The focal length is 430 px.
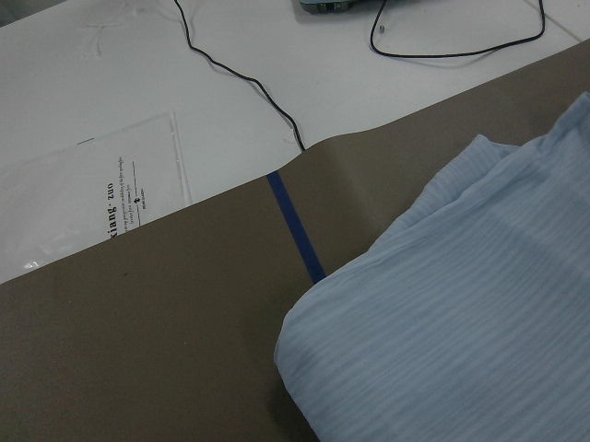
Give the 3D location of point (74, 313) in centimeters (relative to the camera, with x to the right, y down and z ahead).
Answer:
(-16.5, 6.7, 32.0)

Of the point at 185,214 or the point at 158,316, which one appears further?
the point at 185,214

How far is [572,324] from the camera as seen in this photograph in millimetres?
245

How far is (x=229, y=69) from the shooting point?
609mm

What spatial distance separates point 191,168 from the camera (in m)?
0.519

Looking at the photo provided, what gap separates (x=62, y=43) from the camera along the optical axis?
2.409 ft

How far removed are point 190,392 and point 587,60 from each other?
40.3 cm

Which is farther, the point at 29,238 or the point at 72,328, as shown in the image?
the point at 29,238

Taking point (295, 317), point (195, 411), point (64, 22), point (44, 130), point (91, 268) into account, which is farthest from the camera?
point (64, 22)

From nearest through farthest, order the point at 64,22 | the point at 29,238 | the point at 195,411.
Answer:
the point at 195,411 → the point at 29,238 → the point at 64,22

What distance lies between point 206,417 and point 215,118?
39.5 centimetres

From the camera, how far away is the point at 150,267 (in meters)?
0.329

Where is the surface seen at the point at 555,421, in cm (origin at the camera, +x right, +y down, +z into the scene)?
(13.4, 10.2, 22.0)

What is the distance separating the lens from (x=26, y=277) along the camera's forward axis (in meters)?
0.347

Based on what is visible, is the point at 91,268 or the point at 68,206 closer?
the point at 91,268

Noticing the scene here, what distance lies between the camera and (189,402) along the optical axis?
27.0 cm

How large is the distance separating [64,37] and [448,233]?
755 millimetres

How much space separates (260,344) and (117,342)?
0.104 meters

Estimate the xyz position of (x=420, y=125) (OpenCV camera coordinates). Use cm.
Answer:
(10.3, -8.1, 35.3)

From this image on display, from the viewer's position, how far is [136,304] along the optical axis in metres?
0.314

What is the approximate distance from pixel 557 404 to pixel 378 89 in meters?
0.407

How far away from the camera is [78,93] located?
646 millimetres

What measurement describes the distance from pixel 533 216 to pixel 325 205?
144mm
